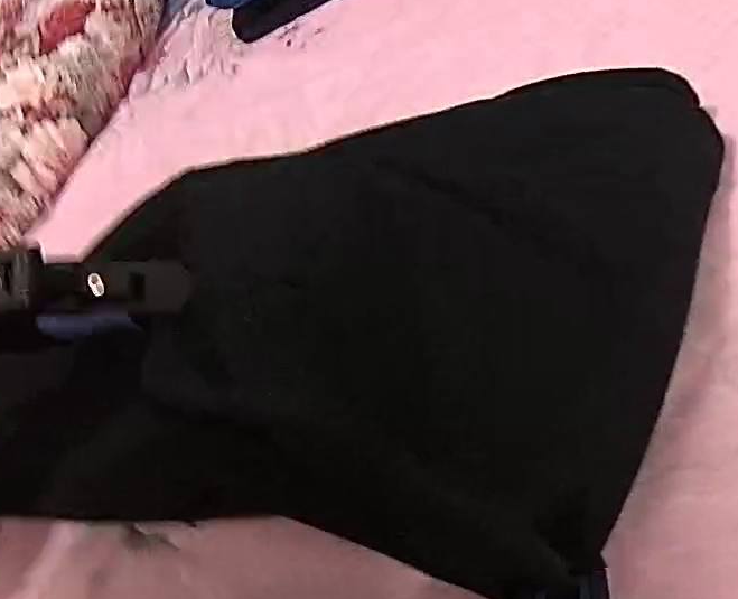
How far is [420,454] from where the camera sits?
5.99 inches

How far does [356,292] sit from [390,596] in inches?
3.30

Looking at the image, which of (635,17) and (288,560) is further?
(635,17)

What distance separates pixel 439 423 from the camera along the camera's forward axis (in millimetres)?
155

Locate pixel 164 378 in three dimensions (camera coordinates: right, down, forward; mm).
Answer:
(-71, 24, 227)

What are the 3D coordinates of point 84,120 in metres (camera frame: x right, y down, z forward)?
(-0.303, -0.190, 0.658)

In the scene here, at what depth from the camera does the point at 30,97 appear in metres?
0.622

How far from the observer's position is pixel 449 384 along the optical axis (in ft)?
0.525

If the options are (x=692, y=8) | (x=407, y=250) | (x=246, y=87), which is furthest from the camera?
(x=246, y=87)

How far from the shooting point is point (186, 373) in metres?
0.221

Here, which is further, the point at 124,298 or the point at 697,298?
the point at 124,298

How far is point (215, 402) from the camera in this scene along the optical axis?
0.667 feet

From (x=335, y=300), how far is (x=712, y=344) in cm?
10.5

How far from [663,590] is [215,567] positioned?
0.132m

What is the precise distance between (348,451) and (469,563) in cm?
4.1

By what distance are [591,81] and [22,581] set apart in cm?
30.3

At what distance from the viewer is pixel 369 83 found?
375mm

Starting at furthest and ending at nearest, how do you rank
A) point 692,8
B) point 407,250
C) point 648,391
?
point 692,8, point 407,250, point 648,391

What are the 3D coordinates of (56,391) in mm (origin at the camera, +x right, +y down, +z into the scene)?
(-145, 34, 291)

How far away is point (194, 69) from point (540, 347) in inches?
20.61

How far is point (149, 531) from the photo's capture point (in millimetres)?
224

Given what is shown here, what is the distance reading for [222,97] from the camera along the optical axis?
50.1 cm

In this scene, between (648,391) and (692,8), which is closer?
(648,391)
